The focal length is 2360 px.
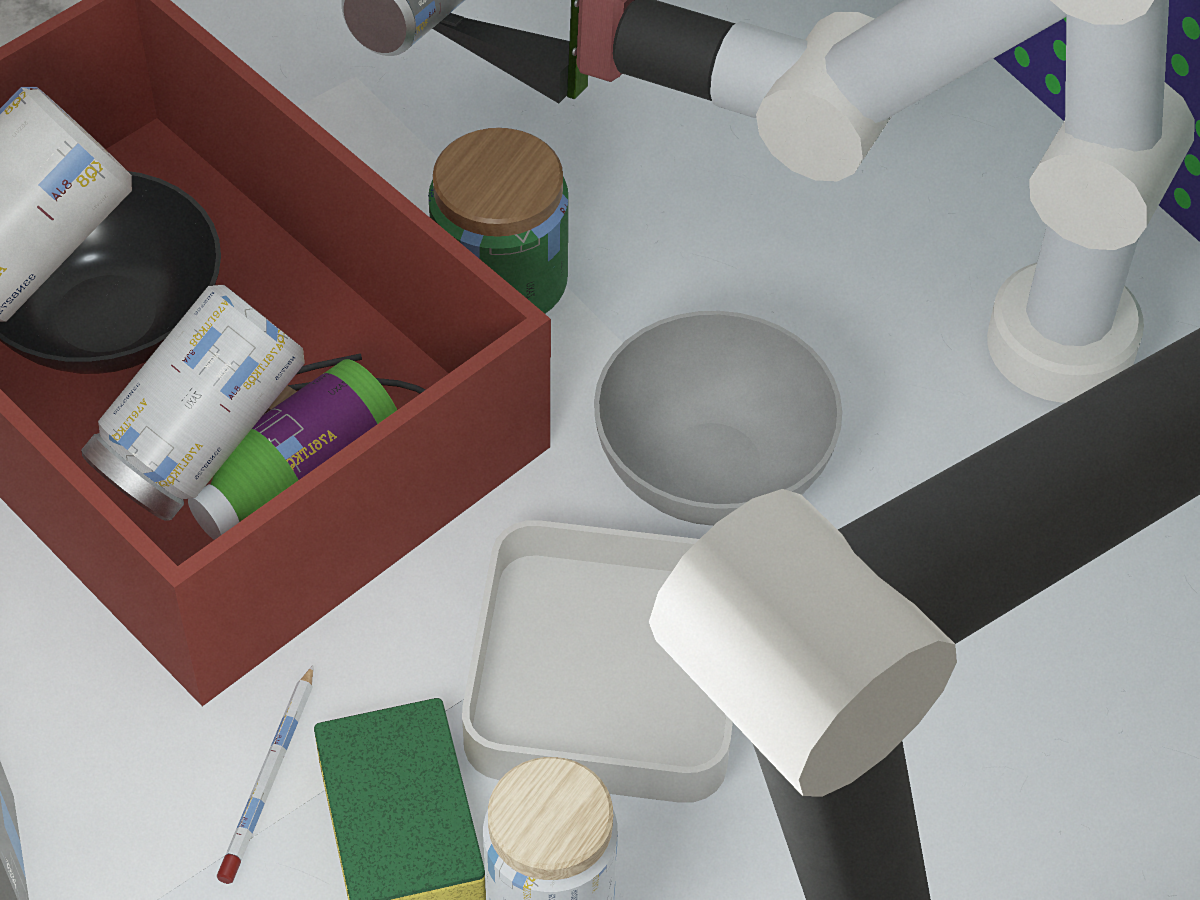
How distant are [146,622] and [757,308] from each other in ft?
1.418

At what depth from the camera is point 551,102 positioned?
157.3cm

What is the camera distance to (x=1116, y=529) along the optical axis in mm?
724

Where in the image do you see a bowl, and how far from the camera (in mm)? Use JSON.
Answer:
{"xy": [121, 285], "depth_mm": 1463}

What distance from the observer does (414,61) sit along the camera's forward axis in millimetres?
1593

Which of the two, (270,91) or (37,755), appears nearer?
(37,755)

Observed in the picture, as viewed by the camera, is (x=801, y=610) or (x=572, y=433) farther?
(x=572, y=433)

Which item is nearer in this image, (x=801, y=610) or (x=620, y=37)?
(x=801, y=610)

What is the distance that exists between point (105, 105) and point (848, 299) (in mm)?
489

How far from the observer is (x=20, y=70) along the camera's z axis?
1.436m

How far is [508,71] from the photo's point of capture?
4.890 ft

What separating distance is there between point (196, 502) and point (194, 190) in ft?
0.909

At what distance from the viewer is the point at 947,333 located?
4.795 feet

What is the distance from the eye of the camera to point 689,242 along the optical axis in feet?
4.928

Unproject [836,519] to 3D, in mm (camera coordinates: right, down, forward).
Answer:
(138, 41, 1378)

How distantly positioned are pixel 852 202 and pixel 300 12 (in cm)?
40.5

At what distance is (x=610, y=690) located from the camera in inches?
51.28

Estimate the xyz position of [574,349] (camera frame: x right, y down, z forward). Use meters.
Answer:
(-0.016, -0.062, 1.448)
